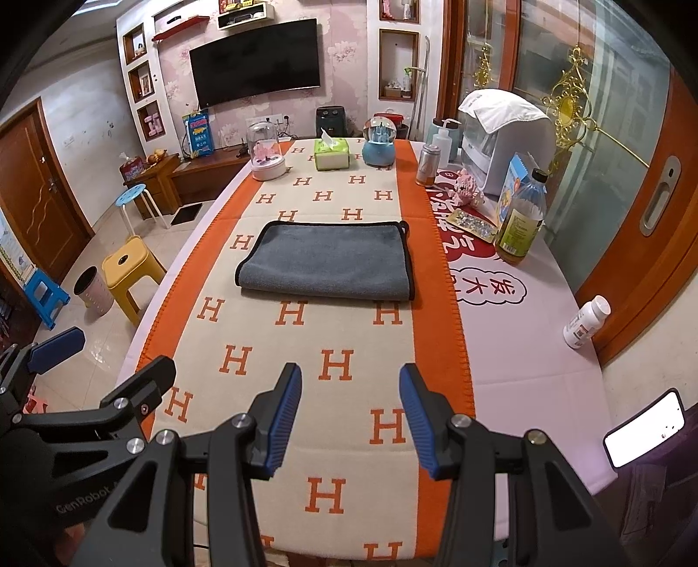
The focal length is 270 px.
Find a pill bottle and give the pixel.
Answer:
[587, 321]

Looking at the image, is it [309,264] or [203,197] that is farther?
[203,197]

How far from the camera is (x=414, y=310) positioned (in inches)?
16.20

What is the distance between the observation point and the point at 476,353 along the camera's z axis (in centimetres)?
36.1

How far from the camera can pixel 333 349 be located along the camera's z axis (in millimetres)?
374

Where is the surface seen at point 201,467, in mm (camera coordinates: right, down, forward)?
(-50, 56, 66)

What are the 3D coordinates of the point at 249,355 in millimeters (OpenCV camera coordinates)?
(-149, 82, 366)

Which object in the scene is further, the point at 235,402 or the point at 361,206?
the point at 361,206

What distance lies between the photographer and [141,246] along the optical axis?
1.05 m

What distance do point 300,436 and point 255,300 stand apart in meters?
0.23

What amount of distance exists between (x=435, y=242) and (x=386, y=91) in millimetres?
1867

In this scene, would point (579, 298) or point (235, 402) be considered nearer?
point (235, 402)

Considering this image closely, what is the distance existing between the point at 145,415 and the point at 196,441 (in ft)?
0.13

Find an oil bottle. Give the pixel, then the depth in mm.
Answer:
(521, 218), 401 mm

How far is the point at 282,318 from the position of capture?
0.41 meters

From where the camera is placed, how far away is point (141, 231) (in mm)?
1909

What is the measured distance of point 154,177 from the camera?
1.69 meters

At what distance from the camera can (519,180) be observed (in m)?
0.42

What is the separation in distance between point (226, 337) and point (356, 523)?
323mm

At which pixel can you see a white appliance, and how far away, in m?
(501, 140), 0.495 m
